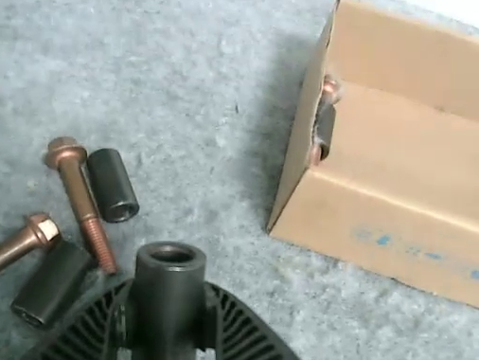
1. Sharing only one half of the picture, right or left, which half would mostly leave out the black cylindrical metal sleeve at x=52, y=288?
right
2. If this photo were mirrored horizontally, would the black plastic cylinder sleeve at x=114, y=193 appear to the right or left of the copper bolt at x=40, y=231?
left
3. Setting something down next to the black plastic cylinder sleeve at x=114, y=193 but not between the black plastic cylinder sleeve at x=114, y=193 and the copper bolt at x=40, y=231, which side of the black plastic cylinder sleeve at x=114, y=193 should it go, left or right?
right
